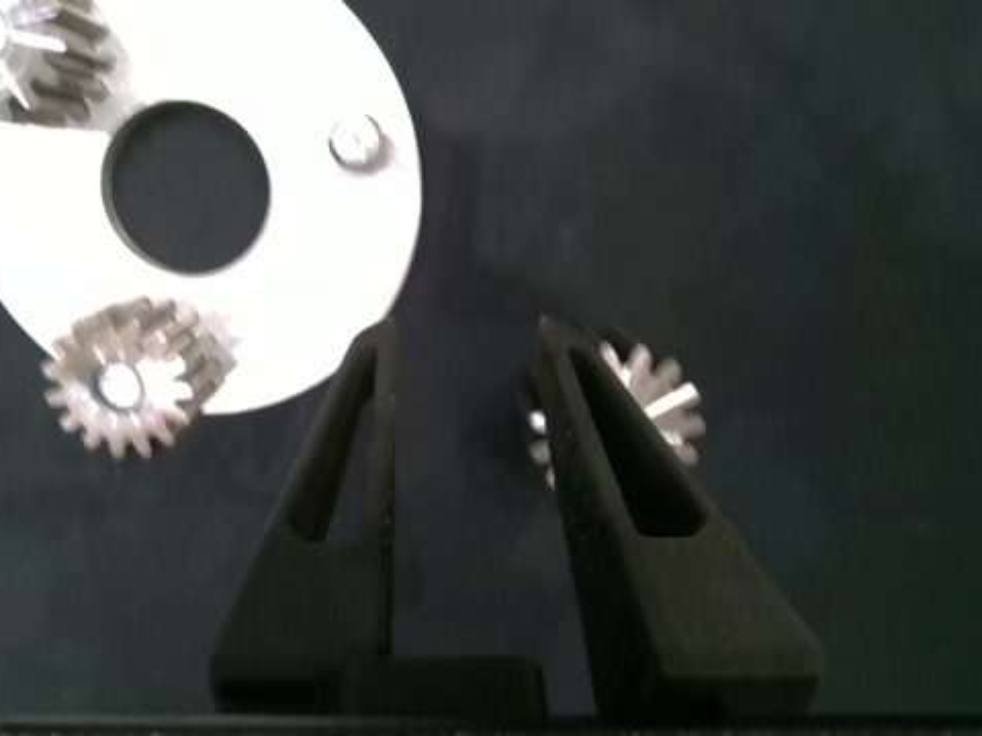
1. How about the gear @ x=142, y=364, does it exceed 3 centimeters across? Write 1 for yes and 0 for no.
1
